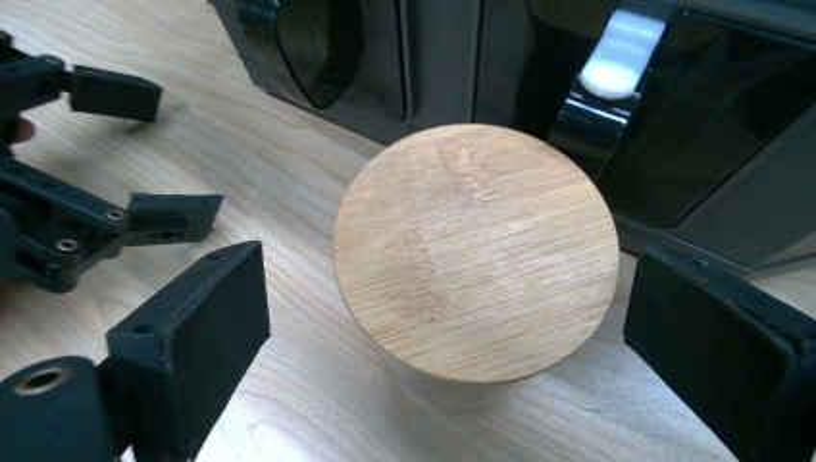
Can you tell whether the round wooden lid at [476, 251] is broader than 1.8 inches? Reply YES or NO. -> YES
